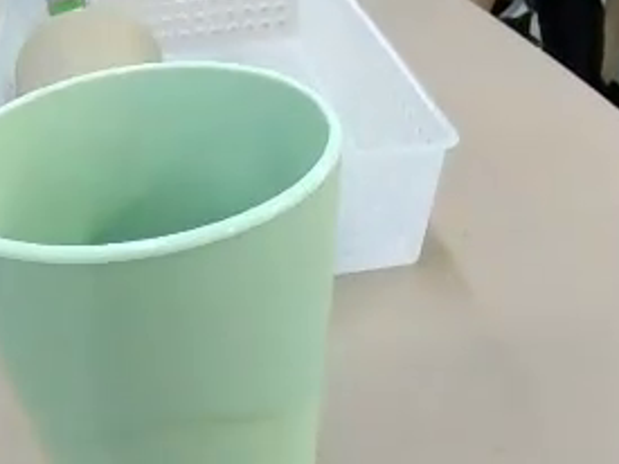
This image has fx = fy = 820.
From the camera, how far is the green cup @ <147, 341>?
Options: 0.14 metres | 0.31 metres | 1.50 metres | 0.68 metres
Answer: 0.14 metres
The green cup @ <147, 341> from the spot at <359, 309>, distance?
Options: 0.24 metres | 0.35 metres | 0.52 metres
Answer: 0.24 metres
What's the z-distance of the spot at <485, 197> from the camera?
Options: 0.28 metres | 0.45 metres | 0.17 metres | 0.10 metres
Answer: 0.45 metres
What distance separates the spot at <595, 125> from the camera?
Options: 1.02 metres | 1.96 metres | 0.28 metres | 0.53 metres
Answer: 0.53 metres
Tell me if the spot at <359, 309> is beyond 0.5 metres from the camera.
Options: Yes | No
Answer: No
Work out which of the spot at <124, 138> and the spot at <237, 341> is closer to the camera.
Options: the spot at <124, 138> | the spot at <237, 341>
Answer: the spot at <237, 341>
